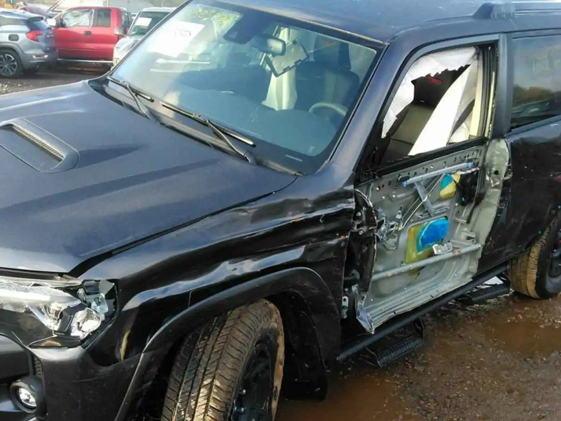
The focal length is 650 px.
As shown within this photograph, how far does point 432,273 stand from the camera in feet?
12.2

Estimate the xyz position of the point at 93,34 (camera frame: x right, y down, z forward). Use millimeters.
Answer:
(-4689, -4418, 16145)

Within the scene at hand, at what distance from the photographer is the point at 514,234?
4.09 m

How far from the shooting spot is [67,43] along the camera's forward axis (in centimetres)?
1621

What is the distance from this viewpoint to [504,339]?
14.6 feet

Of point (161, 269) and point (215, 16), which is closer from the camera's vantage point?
point (161, 269)

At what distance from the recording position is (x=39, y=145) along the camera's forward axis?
2.63 meters

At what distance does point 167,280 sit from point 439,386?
226 cm

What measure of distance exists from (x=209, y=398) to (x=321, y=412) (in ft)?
4.01

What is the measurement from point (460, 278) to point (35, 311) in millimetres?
2643

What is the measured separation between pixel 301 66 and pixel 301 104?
24cm

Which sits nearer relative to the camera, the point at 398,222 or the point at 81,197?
the point at 81,197

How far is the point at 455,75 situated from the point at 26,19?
13.5 metres

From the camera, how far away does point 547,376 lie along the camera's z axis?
4056 mm

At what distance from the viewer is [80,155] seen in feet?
8.35

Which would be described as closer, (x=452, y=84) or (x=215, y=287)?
(x=215, y=287)

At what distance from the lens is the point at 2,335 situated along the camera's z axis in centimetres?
195

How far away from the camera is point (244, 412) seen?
2573 mm

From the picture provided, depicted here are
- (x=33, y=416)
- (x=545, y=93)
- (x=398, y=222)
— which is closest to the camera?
(x=33, y=416)

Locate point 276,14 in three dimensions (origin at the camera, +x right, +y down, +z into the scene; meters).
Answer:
(-0.02, -1.01, 3.39)

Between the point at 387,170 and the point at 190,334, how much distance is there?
122cm

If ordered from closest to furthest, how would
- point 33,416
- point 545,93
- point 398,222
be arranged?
point 33,416, point 398,222, point 545,93

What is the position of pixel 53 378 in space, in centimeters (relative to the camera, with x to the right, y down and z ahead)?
(-71, 52, 195)
